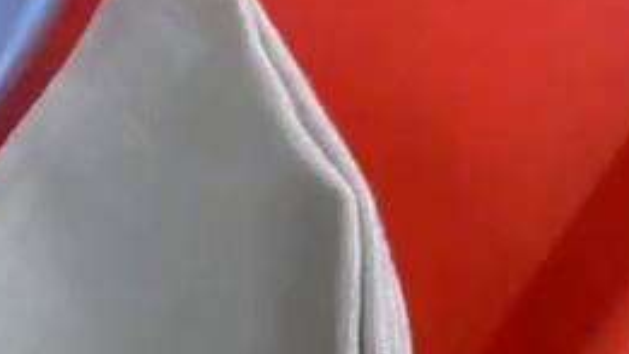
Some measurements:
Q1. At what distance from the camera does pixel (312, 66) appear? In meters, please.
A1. 0.181 meters

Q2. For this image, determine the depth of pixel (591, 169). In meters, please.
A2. 0.176 meters

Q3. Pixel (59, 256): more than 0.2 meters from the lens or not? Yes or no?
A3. no

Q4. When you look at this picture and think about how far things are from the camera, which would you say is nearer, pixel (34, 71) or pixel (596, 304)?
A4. pixel (596, 304)

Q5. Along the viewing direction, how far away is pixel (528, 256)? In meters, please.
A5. 0.173 meters

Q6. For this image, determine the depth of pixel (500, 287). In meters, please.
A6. 0.172 meters

